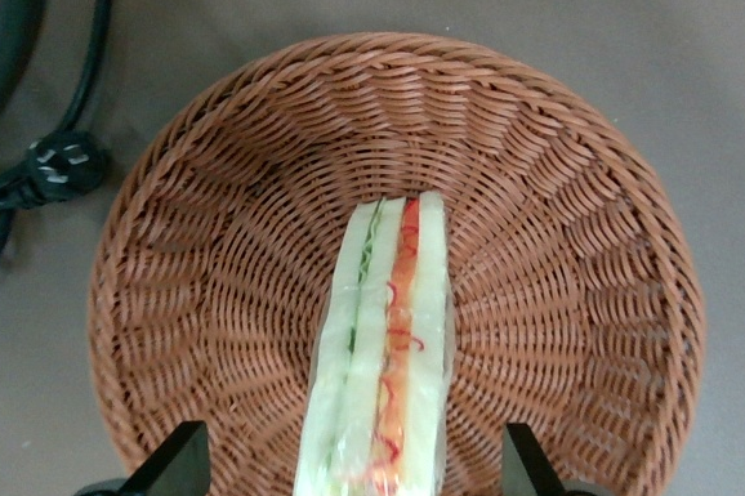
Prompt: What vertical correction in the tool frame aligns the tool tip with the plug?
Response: Just 3.5 in up.

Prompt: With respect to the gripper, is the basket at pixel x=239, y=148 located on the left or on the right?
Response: I'd say left.

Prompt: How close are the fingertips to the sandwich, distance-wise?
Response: I estimate 1.2 in.

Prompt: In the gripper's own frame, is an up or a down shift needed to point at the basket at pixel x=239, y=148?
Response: You'd move up.

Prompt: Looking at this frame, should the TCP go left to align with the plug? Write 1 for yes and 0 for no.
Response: 1

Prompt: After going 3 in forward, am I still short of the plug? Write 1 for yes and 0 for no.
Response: 1

